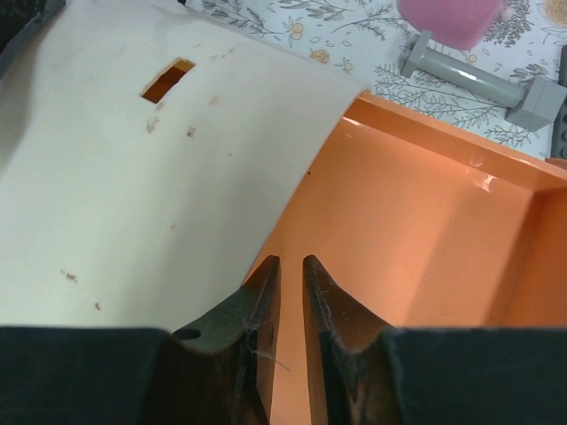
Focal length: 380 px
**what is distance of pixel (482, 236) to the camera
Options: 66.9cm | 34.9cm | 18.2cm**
18.2cm

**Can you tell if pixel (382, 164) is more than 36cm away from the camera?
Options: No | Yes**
No

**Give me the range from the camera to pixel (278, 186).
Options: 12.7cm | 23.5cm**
12.7cm

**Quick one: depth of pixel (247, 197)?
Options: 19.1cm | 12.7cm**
12.7cm

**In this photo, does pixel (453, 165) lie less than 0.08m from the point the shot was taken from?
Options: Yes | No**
No

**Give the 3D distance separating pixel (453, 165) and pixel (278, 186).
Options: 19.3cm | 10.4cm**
10.4cm

